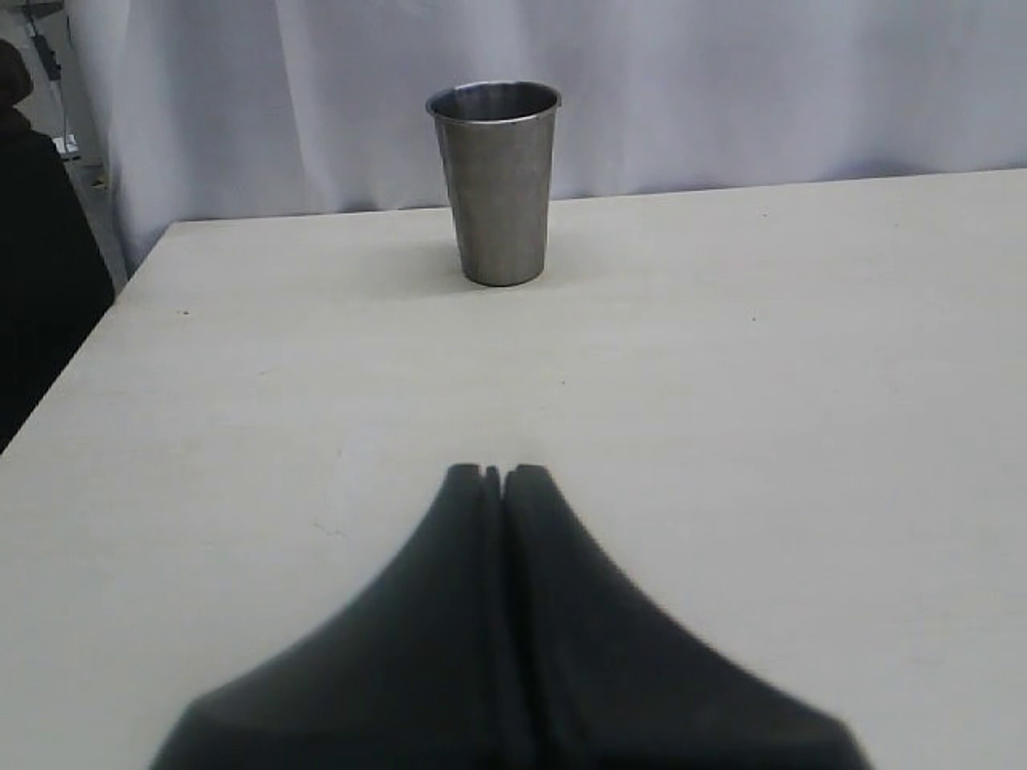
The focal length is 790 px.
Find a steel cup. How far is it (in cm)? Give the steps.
Pixel: (495, 180)
Edges: (493, 82), (493, 286)
Span in the image = 286 - 82 = 204 px
Real span ≈ 14.5 cm
Depth = focal length · real span / span in the image = 790 · 14.5 / 204 = 56.2 cm
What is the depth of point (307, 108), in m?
0.639
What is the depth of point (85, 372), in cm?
50.3
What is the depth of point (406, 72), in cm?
62.8
